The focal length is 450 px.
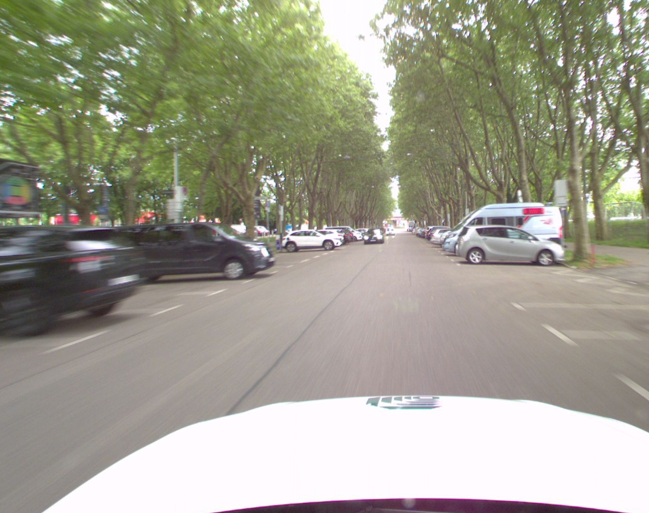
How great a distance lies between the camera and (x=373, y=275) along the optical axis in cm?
1441

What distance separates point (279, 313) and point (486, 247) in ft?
37.6

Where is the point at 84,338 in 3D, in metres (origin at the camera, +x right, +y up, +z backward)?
(-3.51, -1.19, -7.58)

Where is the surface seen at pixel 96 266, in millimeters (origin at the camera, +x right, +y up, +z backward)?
(-3655, -137, -8213)

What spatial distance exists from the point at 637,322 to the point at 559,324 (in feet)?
4.71

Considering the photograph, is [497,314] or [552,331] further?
[497,314]

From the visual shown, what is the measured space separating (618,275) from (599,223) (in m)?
19.6

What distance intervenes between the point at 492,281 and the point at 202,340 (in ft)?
27.1

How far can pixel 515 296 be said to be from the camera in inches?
366

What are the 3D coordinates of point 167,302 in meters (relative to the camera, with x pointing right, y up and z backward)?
(-3.46, -1.00, -11.15)

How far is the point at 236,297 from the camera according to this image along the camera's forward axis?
1109cm

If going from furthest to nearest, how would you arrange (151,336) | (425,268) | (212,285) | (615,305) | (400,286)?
(425,268) > (212,285) > (400,286) > (615,305) > (151,336)

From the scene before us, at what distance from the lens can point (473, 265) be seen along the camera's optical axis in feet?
54.4

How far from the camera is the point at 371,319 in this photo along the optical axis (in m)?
7.57

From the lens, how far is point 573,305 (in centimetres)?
815

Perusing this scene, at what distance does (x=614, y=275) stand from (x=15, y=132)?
29.6m

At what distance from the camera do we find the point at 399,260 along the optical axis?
1942cm

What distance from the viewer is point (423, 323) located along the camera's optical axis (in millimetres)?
7086

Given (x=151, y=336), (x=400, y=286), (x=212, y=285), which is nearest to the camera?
(x=151, y=336)

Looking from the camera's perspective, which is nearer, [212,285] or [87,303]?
[87,303]

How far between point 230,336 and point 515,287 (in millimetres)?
7177

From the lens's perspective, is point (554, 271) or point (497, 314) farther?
point (554, 271)

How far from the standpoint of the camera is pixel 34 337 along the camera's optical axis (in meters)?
8.06
